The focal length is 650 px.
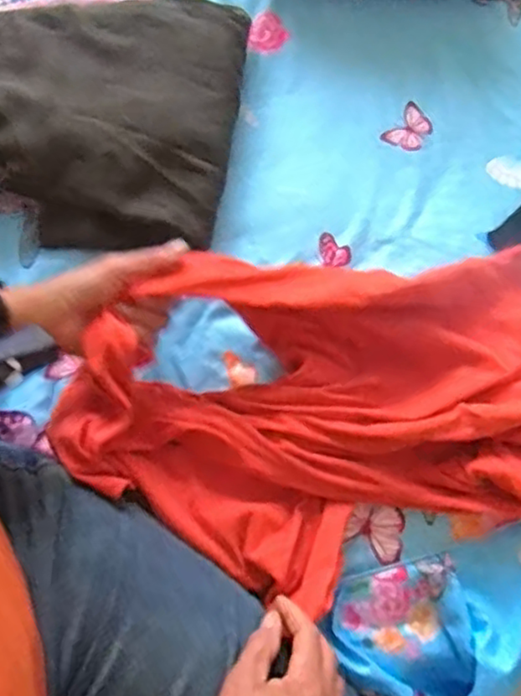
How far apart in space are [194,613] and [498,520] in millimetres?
273

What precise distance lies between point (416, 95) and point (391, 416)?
0.34m

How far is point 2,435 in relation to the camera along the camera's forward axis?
57.6cm

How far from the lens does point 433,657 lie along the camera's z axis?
0.59m

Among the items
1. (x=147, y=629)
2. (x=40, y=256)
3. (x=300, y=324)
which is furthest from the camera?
(x=40, y=256)

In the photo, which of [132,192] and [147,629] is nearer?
[147,629]

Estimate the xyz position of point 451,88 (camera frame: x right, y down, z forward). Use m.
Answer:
(0.205, -0.279, 0.671)

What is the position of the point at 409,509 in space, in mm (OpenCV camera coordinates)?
(126, 132, 596)

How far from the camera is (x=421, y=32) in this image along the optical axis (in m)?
0.68

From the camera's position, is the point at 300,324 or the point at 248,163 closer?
the point at 300,324

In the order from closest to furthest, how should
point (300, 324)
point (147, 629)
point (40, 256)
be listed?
point (147, 629)
point (300, 324)
point (40, 256)

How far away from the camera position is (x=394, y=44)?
670 millimetres

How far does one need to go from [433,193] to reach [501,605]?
36.6 centimetres

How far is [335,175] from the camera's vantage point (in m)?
0.64

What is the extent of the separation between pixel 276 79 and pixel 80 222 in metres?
0.26

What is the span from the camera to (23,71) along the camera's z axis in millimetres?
566

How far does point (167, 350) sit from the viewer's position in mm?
605

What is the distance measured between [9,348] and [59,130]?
23.6 centimetres

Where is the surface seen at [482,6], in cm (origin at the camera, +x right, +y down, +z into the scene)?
(25.1, -38.4, 68.9)

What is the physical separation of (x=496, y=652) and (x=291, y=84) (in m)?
0.54

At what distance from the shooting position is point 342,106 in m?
0.66

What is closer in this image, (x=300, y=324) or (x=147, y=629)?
(x=147, y=629)

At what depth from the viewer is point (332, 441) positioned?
56.2 cm
